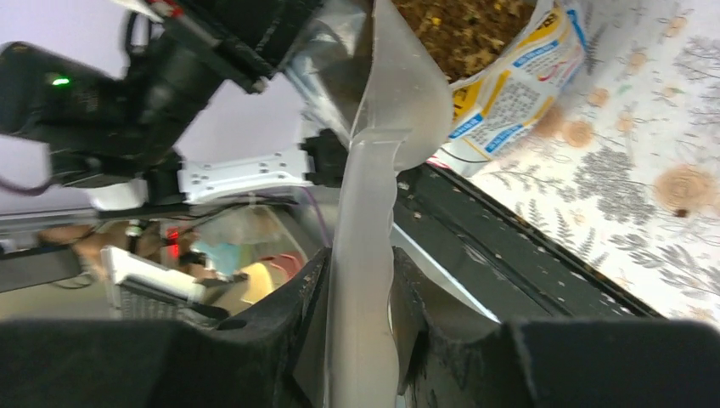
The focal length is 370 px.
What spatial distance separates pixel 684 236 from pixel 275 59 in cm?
38.8

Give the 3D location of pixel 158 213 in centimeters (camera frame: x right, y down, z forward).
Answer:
(-30.1, 0.8, 53.6)

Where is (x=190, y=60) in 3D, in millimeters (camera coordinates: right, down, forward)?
(-127, -108, 268)

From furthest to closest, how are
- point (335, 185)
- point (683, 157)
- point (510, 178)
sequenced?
point (335, 185) → point (510, 178) → point (683, 157)

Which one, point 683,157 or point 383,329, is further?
point 683,157

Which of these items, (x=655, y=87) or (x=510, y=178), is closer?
(x=655, y=87)

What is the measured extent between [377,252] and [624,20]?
37.7 cm

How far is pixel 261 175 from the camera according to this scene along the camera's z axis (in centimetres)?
55.5

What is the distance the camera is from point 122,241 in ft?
2.448

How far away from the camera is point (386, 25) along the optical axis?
0.555 feet

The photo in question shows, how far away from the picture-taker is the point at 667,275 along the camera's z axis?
1.110ft

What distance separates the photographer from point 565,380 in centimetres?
3.3

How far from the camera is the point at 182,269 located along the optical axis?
864 millimetres

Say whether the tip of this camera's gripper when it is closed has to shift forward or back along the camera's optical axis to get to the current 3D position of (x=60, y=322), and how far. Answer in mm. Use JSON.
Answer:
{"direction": "back", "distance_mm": 113}

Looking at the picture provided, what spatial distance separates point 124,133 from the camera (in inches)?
10.94

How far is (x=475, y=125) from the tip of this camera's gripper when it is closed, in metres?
0.205

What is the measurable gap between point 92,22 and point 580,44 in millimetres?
686

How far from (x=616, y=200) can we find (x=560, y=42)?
189 mm

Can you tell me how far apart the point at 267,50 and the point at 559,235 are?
0.361 metres

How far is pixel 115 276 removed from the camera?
0.727 meters

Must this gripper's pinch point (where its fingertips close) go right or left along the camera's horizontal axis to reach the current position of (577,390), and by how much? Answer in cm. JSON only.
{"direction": "right", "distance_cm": 2.0}

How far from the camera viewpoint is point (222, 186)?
1.810ft

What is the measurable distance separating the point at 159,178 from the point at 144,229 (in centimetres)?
32.1

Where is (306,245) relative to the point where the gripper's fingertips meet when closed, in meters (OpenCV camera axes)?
(-0.133, 0.069, 0.719)

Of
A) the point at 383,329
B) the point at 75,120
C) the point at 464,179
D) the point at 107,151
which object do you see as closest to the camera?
the point at 383,329

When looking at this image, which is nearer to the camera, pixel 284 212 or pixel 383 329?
pixel 383 329

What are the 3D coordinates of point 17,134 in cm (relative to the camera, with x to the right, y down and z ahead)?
(-21.2, -4.5, 22.2)
